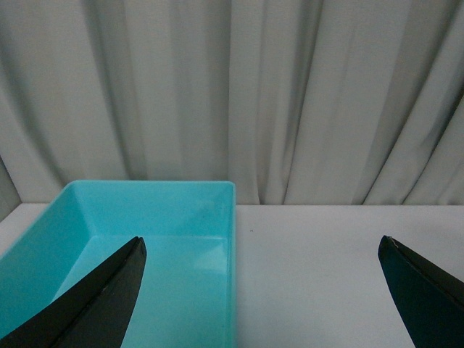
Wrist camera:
Which way must you shift to be aligned with the turquoise bin at (109, 218): left or right?
Left.
What advance is still needed to bring the fingertips level with the turquoise bin at (109, 218)?
That'd be 11.1 in.
